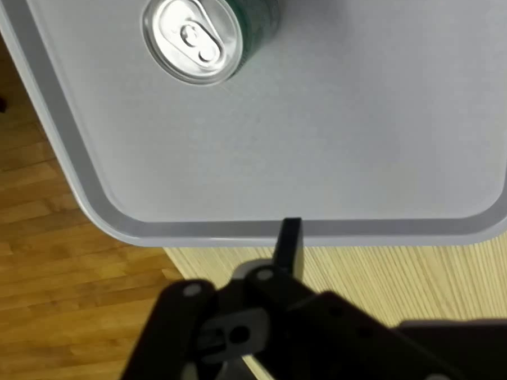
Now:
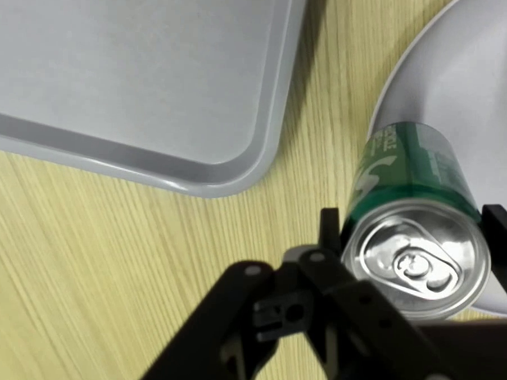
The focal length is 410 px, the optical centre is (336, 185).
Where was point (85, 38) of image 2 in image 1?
[370, 152]
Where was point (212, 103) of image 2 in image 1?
[468, 172]
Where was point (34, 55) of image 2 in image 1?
[331, 174]
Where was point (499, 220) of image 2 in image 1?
on the gripper
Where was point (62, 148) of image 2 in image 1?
[358, 234]
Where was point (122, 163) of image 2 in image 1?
[404, 234]
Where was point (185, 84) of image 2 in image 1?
[446, 164]
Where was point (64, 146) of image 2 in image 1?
[360, 232]
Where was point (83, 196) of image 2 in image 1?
[365, 263]
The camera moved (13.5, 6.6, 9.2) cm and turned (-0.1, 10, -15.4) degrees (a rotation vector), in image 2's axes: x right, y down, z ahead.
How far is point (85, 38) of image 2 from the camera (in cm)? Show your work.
In image 1: (370, 152)
Lens distortion: small
With the camera's turn undone = (370, 152) rotated by (0.1, -10, 15.4) degrees = (307, 152)
Shift in x = 307 - 85 = 222 px
Pixels from centre = 307 - 336 = -29 px
Depth = (focal length * move right - pixels from centre * move ahead) / shift = (410 * 13.5 - (-29) * 9.2) / 222 = (5535 - (-266.8)) / 222 = 5801.8 / 222 = 26.1 cm
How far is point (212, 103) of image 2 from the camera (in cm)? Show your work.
In image 1: (468, 172)
Lens distortion: small
With the camera's turn undone = (468, 172) rotated by (0.1, -10, 15.4) degrees = (392, 197)
Shift in x = 392 - 212 = 180 px
Pixels from centre = 392 - 336 = 56 px
Depth = (focal length * move right - pixels from centre * move ahead) / shift = (410 * 13.5 - 56 * 9.2) / 180 = (5535 - 515.2) / 180 = 5019.8 / 180 = 27.9 cm
